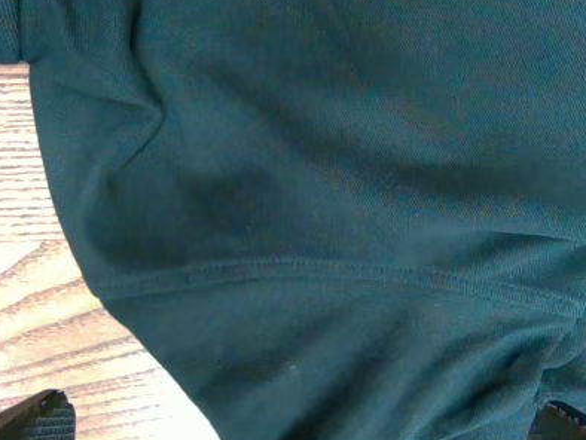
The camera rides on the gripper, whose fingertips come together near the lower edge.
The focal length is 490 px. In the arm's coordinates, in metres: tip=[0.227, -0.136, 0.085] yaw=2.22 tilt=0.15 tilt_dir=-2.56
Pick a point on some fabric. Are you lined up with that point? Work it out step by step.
Fabric: pixel (384, 171)
Where the gripper would land: (301, 270)
Offset right in the picture ≈ 0.028 m
Offset up in the picture ≈ 0.037 m
Picture right, in the arm's axes = (cos(yaw), sin(yaw)) = (cos(2.22), sin(2.22)) = (-0.605, 0.797)
Picture up, in the arm's axes = (-sin(yaw), cos(yaw)) = (-0.797, -0.605)
Move = offset right × picture right + offset up × picture up = 0.028 × (-0.605, 0.797) + 0.037 × (-0.797, -0.605) = (-0.046, 0.000) m
New position = tip + move = (0.227, -0.136) + (-0.046, 0.000) = (0.181, -0.136) m
Length of the move = √((-0.046)² + 0.000²) = 0.046 m
Lined up (within 0.02 m)? 0.046 ≥ 0.02, so no
